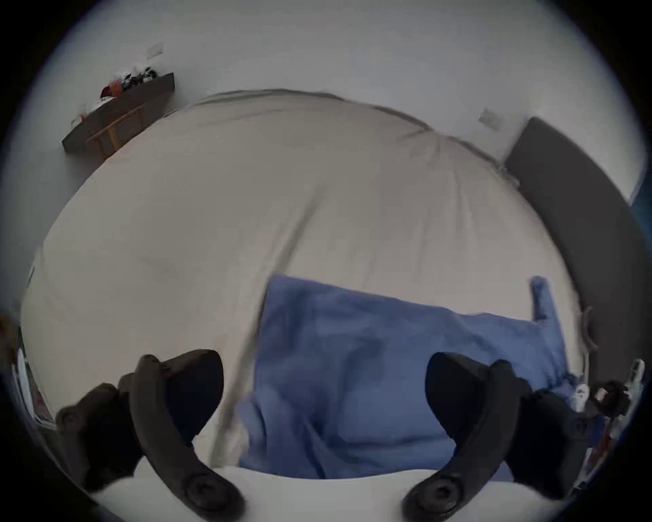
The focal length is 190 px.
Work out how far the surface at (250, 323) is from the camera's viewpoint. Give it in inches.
The camera is 7.0 inches from the surface at (250, 323).
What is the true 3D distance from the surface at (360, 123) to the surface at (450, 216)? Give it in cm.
Estimated: 50.5 centimeters.
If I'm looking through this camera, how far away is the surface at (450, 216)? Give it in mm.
Maybe 312 millimeters.
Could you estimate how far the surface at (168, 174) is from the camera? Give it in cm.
Roughly 32.2 centimeters from the viewpoint.
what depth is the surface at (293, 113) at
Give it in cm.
Roughly 59.4 centimeters.
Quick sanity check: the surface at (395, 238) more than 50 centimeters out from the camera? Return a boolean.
false
